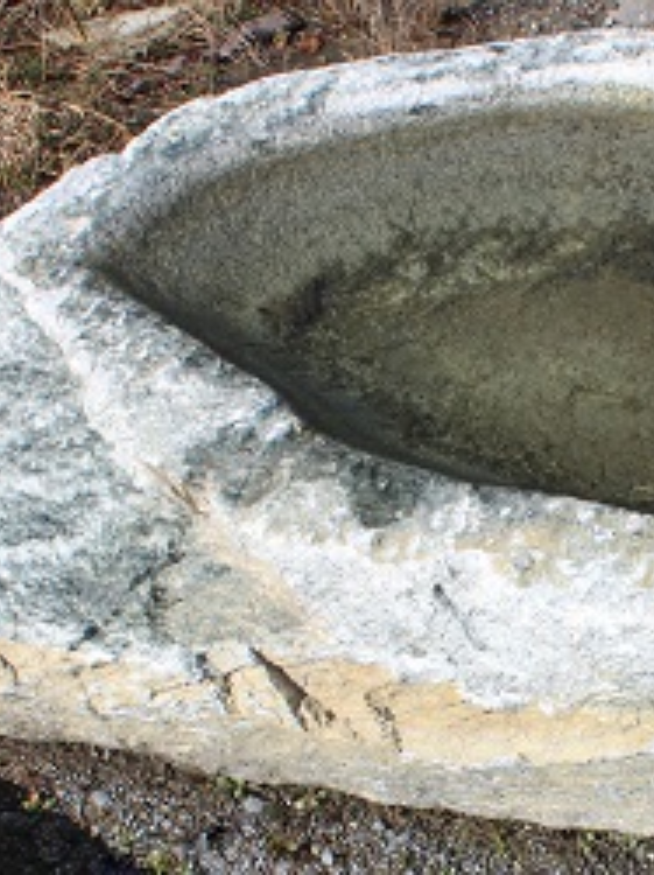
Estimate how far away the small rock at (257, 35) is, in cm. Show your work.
Edges: (212, 53), (300, 17)
Real size ≈ 26.2 cm
Apparent size = √((300 − 212)² + (53 − 17)²) = 95 px
Focal length ≈ 1820 px
Distance = focal length × real size / apparent size = 1820 × 26.2 / 95 = 501.9 cm
